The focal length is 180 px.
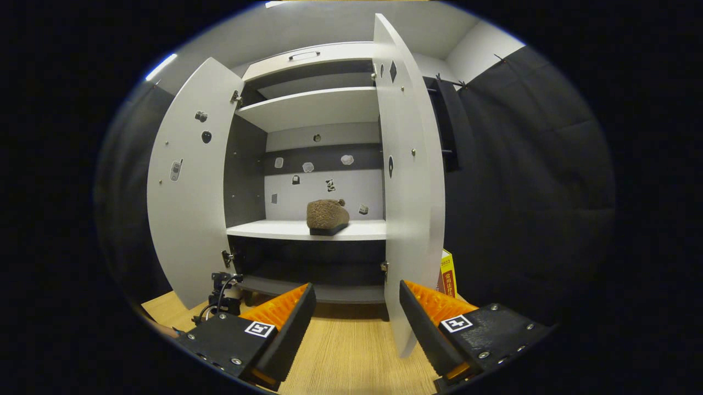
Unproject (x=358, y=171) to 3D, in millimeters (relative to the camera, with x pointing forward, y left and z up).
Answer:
(712, -24, 141)

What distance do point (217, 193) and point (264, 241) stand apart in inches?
13.37

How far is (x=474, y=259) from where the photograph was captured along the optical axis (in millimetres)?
693

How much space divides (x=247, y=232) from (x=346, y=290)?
339mm

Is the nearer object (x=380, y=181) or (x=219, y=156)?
(x=219, y=156)

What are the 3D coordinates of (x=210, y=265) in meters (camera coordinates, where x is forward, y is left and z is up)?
(0.336, 0.400, -0.202)

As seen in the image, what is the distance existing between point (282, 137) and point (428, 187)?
74.3cm

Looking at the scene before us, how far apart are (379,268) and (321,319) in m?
0.290

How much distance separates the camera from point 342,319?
417 millimetres

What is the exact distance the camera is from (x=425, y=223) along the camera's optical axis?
154 millimetres

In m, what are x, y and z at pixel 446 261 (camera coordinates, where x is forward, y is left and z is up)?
(0.400, -0.254, -0.184)

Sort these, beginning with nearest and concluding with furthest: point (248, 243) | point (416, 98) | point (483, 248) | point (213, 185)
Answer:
point (416, 98), point (213, 185), point (248, 243), point (483, 248)

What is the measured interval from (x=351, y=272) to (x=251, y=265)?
0.377 meters

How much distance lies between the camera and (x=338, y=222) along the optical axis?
0.430 meters

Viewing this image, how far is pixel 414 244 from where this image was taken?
0.186m

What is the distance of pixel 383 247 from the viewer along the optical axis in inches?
25.22

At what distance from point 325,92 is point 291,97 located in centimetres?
10.0

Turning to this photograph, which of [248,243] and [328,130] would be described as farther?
[328,130]

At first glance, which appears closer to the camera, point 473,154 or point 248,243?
point 248,243

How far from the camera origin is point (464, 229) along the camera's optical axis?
725 mm

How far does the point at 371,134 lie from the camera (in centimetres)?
69.5

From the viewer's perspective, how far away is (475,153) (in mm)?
715

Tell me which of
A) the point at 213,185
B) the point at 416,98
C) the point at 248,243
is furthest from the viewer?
the point at 248,243
